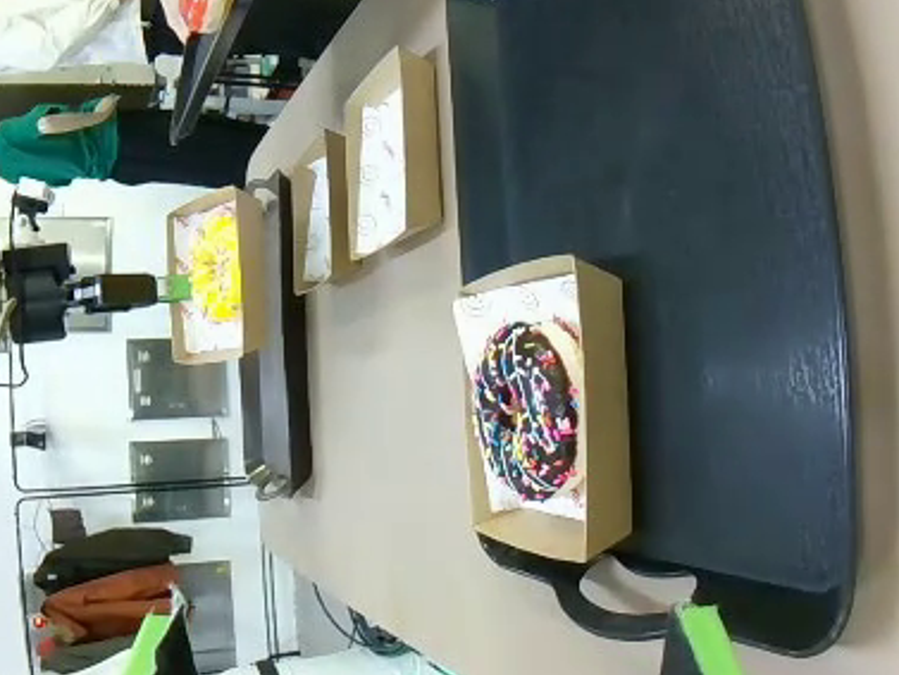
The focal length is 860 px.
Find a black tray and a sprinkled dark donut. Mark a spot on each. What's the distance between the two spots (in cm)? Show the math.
Black tray: pixel (637, 106), depth ≈ 39.3 cm
Sprinkled dark donut: pixel (521, 382), depth ≈ 43.9 cm
Difference across the image ≈ 14.4 cm
Depth difference = 43.9 - 39.3 = 4.6 cm
Total distance = √(difference across the image² + depth difference²) = √(14.4² + 4.6²) = 15.1 cm
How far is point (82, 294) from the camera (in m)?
0.732
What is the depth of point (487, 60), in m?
0.521
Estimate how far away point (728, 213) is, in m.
0.342
